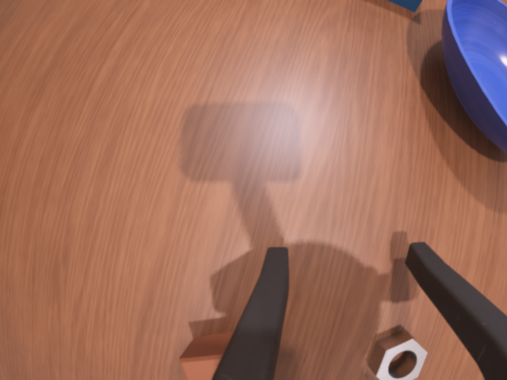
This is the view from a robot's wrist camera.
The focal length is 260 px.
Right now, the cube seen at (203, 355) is 7 cm from the gripper tips.
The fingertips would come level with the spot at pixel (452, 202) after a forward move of 3 cm.
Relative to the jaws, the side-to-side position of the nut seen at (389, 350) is 2 cm right.
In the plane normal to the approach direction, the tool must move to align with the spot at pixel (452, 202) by 7 cm right and 1 cm up.
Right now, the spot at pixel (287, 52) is 12 cm from the gripper tips.
